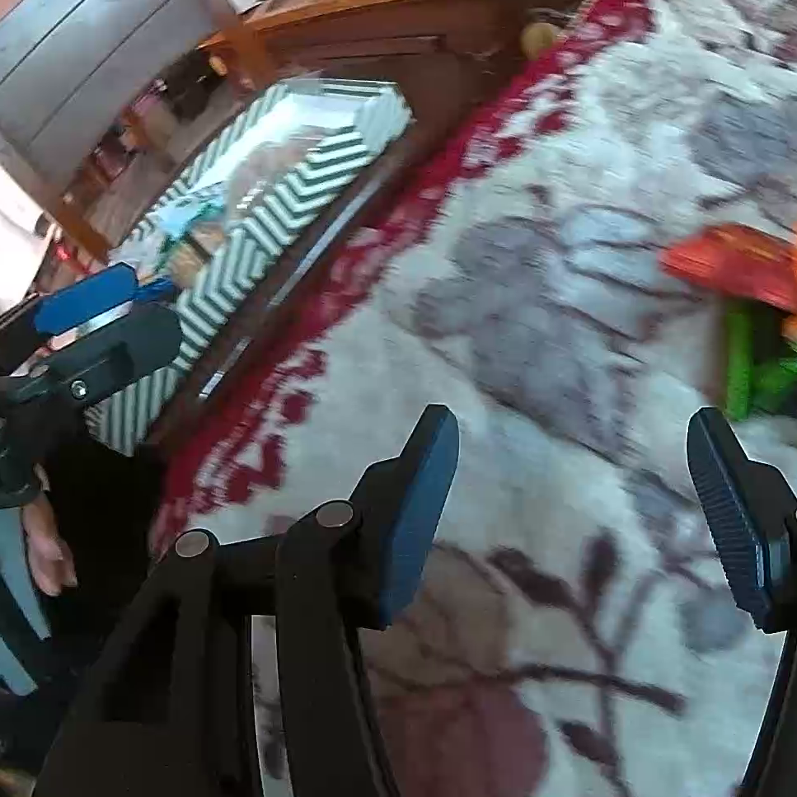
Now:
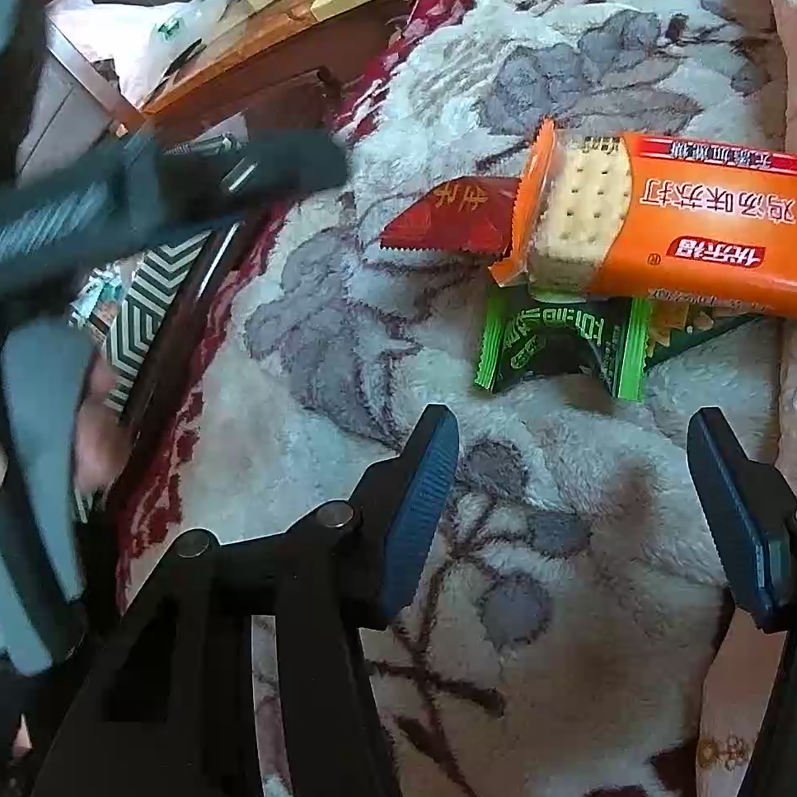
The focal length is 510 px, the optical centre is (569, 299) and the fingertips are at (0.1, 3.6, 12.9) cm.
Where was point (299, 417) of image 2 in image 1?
[488, 410]
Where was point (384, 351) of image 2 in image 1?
[612, 365]
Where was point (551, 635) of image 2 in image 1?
[747, 644]
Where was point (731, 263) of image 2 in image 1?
out of view
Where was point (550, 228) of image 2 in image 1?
out of view
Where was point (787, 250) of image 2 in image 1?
out of view
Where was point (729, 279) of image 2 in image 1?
out of view
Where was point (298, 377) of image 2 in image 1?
[501, 370]
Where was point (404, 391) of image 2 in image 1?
[644, 409]
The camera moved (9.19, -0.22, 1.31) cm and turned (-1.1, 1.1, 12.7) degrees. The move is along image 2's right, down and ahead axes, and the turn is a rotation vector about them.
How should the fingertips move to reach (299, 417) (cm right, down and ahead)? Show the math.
Same point in image 1: (488, 410)
Lens distortion: too large to triangulate
Depth by eye: about 20.1 cm
Right of the camera: about -12.1 cm
Down from the camera: about 5.3 cm
From the fingertips = (right, down, depth) - fingertips = (-12.1, 5.3, 20.1) - (0.1, 3.6, 12.9) = (-12.2, 1.7, 7.2) cm
Between the fingers? no
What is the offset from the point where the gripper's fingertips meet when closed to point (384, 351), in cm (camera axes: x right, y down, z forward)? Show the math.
Same point in image 1: (612, 365)
Lens distortion: small
Without the rotation = (612, 365) rotated by (1.1, -1.1, -12.7) degrees = (614, 345)
Parallax in x = 614 - 384 = 230 px
Pixels from centre = 614 - 569 = 45 px
Depth = (focal length * move right - pixels from centre * move ahead) / parallax = (510 * 9.19 - 45 * 1.31) / 230 = (4686.9 - 58.95) / 230 = 4627.95 / 230 = 20.1 cm
Right of the camera: about -7.7 cm
Down from the camera: about 2.2 cm
From the fingertips = (right, down, depth) - fingertips = (-7.7, 2.2, 20.1) - (0.1, 3.6, 12.9) = (-7.8, -1.4, 7.2) cm
Between the fingers? no
